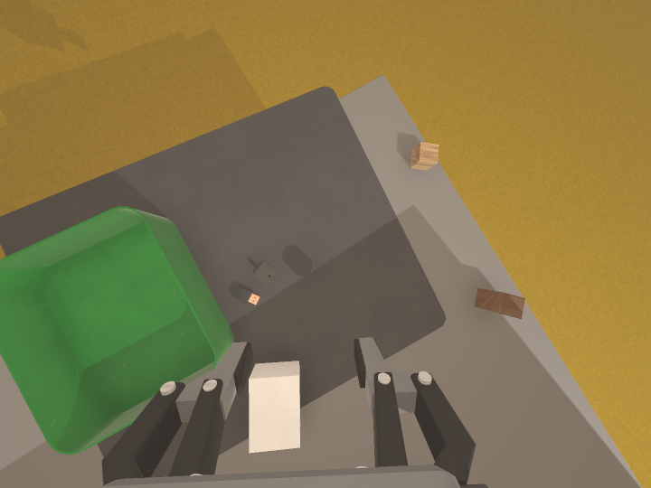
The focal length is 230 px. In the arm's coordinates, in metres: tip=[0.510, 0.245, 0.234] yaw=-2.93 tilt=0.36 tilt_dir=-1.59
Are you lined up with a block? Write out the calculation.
Block: at (274, 407)
Going straight down, the gripper lands at: (302, 286)
Offset right in the image ≈ -0.039 m
Offset up in the image ≈ -0.141 m
Image right, in the arm's axes = (cos(yaw), sin(yaw)) = (cos(-2.93), sin(-2.93)) = (-0.978, -0.210)
Image up, in the arm's axes = (-sin(yaw), cos(yaw)) = (0.210, -0.978)
Move = offset right × image right + offset up × image up = -0.039 × (-0.978, -0.210) + (-0.141) × (0.210, -0.978) = (0.009, 0.146) m
Goal = tip + move = (0.510, 0.245) + (0.009, 0.146) = (0.519, 0.391) m
Distance to move = √(0.009² + 0.146²) = 0.146 m
Lined up (within 0.02 m)? 0.146 ≥ 0.02, so no
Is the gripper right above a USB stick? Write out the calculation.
USB stick: at (245, 295)
Going straight down, the gripper lands at: (302, 286)
Offset right in the image ≈ -0.080 m
Offset up in the image ≈ -0.006 m
Image right, in the arm's axes = (cos(yaw), sin(yaw)) = (cos(-2.93), sin(-2.93)) = (-0.978, -0.210)
Image up, in the arm's axes = (-sin(yaw), cos(yaw)) = (0.210, -0.978)
Move = offset right × image right + offset up × image up = -0.080 × (-0.978, -0.210) + (-0.006) × (0.210, -0.978) = (0.077, 0.023) m
Goal = tip + move = (0.510, 0.245) + (0.077, 0.023) = (0.587, 0.268) m
Distance to move = √(0.077² + 0.023²) = 0.080 m
Lined up (within 0.02 m)? 0.080 ≥ 0.02, so no
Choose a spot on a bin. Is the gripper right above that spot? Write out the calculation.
Bin: at (105, 323)
Going straight down, the gripper lands at: (302, 286)
Offset right in the image ≈ -0.264 m
Offset up in the image ≈ -0.036 m
Image right, in the arm's axes = (cos(yaw), sin(yaw)) = (cos(-2.93), sin(-2.93)) = (-0.978, -0.210)
Image up, in the arm's axes = (-sin(yaw), cos(yaw)) = (0.210, -0.978)
Move = offset right × image right + offset up × image up = -0.264 × (-0.978, -0.210) + (-0.036) × (0.210, -0.978) = (0.251, 0.091) m
Goal = tip + move = (0.510, 0.245) + (0.251, 0.091) = (0.761, 0.336) m
Distance to move = √(0.251² + 0.091²) = 0.267 m
Lined up (within 0.02 m)? 0.267 ≥ 0.02, so no
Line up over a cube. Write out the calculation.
Cube: at (424, 155)
Going straight down, the gripper lands at: (302, 286)
Offset right in the image ≈ 0.184 m
Offset up in the image ≈ 0.187 m
Image right, in the arm's axes = (cos(yaw), sin(yaw)) = (cos(-2.93), sin(-2.93)) = (-0.978, -0.210)
Image up, in the arm's axes = (-sin(yaw), cos(yaw)) = (0.210, -0.978)
Move = offset right × image right + offset up × image up = 0.184 × (-0.978, -0.210) + 0.187 × (0.210, -0.978) = (-0.141, -0.222) m
Goal = tip + move = (0.510, 0.245) + (-0.141, -0.222) = (0.369, 0.023) m
Distance to move = √((-0.141)² + (-0.222)²) = 0.263 m
Already lined up (within 0.02 m)? 0.263 ≥ 0.02, so no
